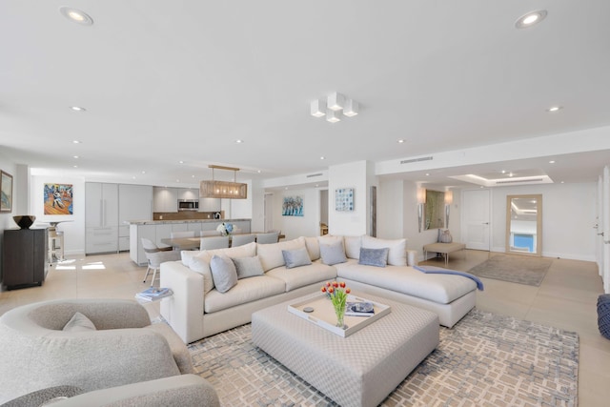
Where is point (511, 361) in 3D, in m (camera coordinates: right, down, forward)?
(1.88, 1.44, 2.43)

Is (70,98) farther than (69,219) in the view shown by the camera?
No

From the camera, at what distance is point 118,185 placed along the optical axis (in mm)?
8625

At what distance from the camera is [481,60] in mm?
1837

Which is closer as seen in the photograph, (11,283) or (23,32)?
(23,32)

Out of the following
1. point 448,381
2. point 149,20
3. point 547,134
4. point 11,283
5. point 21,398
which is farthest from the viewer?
point 11,283

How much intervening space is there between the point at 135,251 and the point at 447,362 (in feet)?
21.9

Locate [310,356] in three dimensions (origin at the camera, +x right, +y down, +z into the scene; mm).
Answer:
(40, 1173, 2039)

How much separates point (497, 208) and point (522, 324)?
6.70 m

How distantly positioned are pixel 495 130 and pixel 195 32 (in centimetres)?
360

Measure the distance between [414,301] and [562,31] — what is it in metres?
2.95

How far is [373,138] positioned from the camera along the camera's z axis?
3.87 metres

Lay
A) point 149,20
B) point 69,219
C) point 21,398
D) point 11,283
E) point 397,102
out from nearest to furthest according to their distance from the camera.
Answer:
1. point 21,398
2. point 149,20
3. point 397,102
4. point 11,283
5. point 69,219

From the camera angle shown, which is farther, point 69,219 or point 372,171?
point 69,219

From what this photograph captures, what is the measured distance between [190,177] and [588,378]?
887cm

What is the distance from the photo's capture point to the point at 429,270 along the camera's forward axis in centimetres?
380

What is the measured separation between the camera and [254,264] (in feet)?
12.0

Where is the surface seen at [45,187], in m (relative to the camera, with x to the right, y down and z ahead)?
(-7.59, -0.47, 7.79)

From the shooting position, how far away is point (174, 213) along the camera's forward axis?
1003 centimetres

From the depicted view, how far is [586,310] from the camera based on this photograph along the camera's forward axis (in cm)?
366

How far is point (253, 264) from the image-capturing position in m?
3.64

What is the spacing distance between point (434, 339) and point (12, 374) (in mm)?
2902

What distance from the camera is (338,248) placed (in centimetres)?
470
